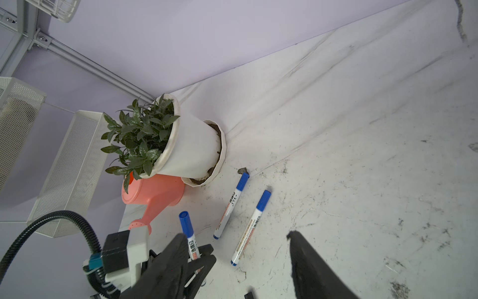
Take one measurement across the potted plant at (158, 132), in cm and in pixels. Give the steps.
True span ≈ 13.3 cm
Endpoints: (153, 103), (166, 174)
Span in pixels = √((166 - 153)² + (174 - 103)²) = 72 px
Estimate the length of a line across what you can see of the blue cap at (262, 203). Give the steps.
True span ≈ 3.5 cm
Endpoints: (259, 210), (268, 191)
Span in pixels = √((268 - 259)² + (210 - 191)²) = 21 px
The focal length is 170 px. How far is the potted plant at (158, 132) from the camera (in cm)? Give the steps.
Distance = focal length × true span / span in pixels = 170 × 13.3 / 72 = 31.4 cm
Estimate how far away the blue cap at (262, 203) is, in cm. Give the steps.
Distance = focal length × true span / span in pixels = 170 × 3.5 / 21 = 28.3 cm
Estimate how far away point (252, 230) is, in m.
0.296
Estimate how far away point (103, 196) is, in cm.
62.0
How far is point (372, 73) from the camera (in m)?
0.258
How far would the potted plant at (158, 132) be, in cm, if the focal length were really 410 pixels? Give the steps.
Distance = focal length × true span / span in pixels = 410 × 13.3 / 72 = 75.7 cm
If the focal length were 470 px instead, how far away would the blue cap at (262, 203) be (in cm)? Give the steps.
Distance = focal length × true span / span in pixels = 470 × 3.5 / 21 = 78.3 cm
